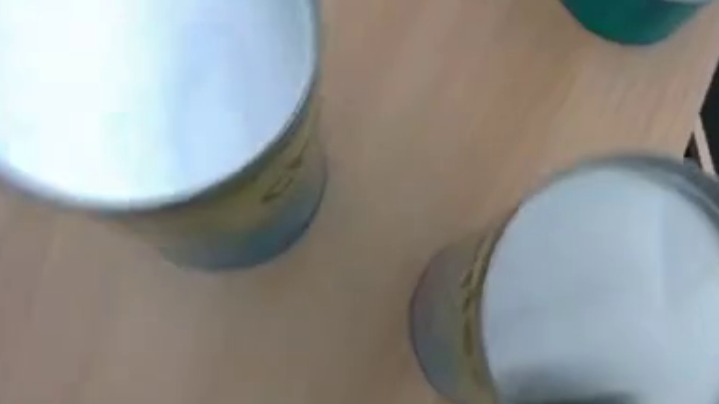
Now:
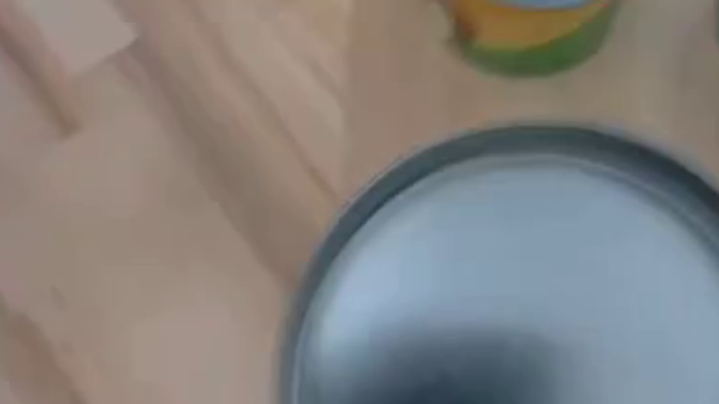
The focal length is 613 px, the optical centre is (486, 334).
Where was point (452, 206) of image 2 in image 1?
out of view
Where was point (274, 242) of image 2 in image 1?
out of view
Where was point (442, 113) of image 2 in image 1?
out of view
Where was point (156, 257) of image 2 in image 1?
out of view
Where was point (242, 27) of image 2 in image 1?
out of view
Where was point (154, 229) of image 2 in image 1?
out of view
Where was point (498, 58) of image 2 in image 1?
out of view
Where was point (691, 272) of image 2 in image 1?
out of view
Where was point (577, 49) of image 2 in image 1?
out of view
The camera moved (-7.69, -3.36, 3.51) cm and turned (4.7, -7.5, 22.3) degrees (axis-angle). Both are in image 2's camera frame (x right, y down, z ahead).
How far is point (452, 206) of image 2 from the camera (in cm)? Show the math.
Match in image 1: out of view, so can't triangulate
Estimated depth ~ 8.5 cm
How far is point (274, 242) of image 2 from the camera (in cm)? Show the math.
Match in image 1: out of view, so can't triangulate
Estimated depth ~ 32.2 cm
